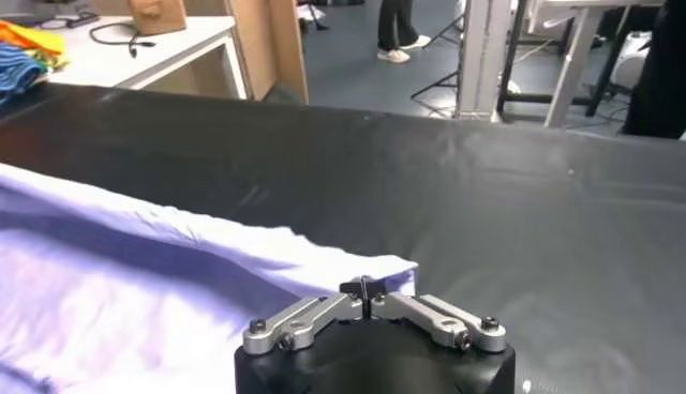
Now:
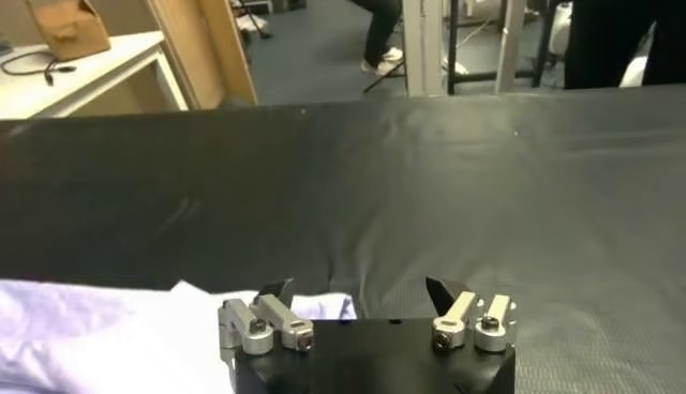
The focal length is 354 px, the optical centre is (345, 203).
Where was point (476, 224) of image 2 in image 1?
[522, 252]
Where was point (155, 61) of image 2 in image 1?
[224, 45]
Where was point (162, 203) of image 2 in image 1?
[233, 186]
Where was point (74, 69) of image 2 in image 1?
[154, 44]
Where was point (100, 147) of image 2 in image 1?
[177, 123]
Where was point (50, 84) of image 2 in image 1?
[134, 56]
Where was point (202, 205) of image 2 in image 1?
[269, 192]
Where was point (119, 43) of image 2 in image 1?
[195, 24]
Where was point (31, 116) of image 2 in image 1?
[114, 85]
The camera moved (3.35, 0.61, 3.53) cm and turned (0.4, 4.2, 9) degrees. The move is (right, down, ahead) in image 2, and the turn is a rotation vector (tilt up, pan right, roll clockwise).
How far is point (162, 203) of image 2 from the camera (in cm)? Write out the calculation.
Same point in image 1: (233, 186)
Lens distortion: small
Without the rotation = (233, 186) rotated by (-0.4, -4.2, -9) degrees = (203, 208)
Disparity in x = 203 - 162 = 41 px
Pixels from centre = 203 - 345 = -142 px
Depth = (focal length * move right - pixels from centre * move ahead) / disparity = (354 * 3.35 - (-142) * 3.53) / 41 = (1185.9 - (-501.26)) / 41 = 1687.16 / 41 = 41.2 cm
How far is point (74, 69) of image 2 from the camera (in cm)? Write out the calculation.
Same point in image 1: (154, 44)
Lens distortion: small
Without the rotation = (154, 44) rotated by (-0.4, -4.2, -9) degrees = (96, 75)
Disparity in x = 96 - 74 = 22 px
Pixels from centre = 96 - 345 = -249 px
Depth = (focal length * move right - pixels from centre * move ahead) / disparity = (354 * 3.35 - (-249) * 3.53) / 22 = (1185.9 - (-878.97)) / 22 = 2064.87 / 22 = 93.9 cm
